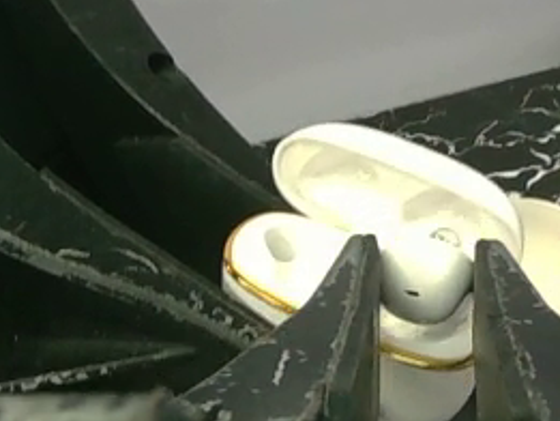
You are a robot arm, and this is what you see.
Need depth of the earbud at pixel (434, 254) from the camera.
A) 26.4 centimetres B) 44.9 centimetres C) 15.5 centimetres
C
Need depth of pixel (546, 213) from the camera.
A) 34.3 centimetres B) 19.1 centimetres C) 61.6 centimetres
C
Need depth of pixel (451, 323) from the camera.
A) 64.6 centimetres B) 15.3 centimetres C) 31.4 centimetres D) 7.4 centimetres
B
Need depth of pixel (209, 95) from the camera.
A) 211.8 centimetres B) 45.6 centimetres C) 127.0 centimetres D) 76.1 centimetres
D
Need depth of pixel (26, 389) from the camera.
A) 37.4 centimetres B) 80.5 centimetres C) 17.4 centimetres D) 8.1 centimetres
C
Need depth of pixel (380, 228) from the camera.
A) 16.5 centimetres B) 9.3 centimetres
A
